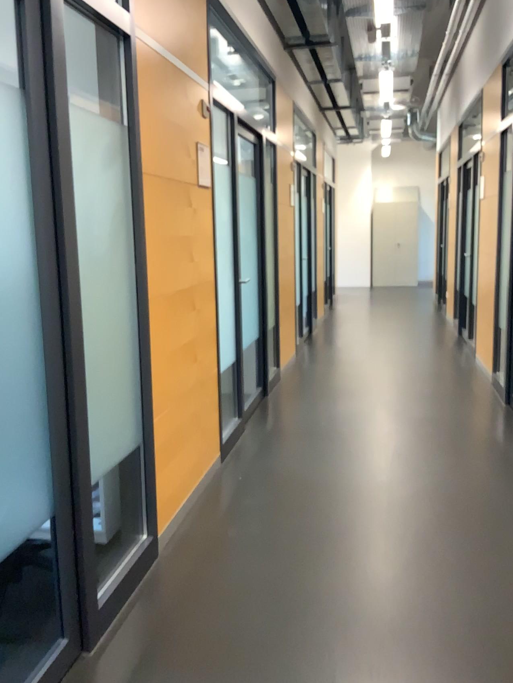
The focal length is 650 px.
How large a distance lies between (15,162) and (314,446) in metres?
2.76

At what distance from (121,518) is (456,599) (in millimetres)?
1407

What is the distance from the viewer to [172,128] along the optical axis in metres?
2.87

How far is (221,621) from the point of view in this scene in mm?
2282

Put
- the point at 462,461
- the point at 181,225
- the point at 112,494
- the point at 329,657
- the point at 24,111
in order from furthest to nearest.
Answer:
the point at 462,461 → the point at 181,225 → the point at 112,494 → the point at 329,657 → the point at 24,111

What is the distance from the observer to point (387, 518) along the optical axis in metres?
3.03

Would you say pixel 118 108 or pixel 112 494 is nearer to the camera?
pixel 118 108

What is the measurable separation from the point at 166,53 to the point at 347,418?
2746mm

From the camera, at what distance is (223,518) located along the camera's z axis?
3.07 meters

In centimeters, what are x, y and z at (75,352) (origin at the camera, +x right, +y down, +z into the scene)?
(-55, 3, 199)

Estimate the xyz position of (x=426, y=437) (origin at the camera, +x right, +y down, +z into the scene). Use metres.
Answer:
(1.08, 0.61, 4.16)

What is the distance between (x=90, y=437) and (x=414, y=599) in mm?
1304

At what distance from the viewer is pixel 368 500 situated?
10.6 ft

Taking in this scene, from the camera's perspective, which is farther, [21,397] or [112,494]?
[112,494]

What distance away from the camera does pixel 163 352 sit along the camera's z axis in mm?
2820

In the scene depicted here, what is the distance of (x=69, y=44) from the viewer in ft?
6.49

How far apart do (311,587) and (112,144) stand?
6.02 ft

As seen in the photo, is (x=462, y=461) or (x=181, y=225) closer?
(x=181, y=225)

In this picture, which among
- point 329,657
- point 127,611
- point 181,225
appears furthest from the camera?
point 181,225

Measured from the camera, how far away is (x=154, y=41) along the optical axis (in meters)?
2.66

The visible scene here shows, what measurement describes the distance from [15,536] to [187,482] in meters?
1.52

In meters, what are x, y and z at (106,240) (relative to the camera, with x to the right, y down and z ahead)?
(-0.56, -0.37, 2.40)

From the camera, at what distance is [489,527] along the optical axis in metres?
2.93
